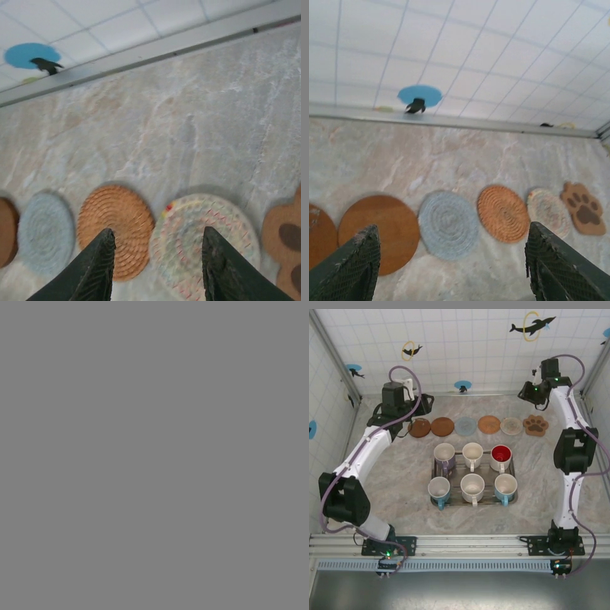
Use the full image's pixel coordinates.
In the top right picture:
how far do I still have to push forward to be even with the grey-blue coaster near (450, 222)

225 millimetres

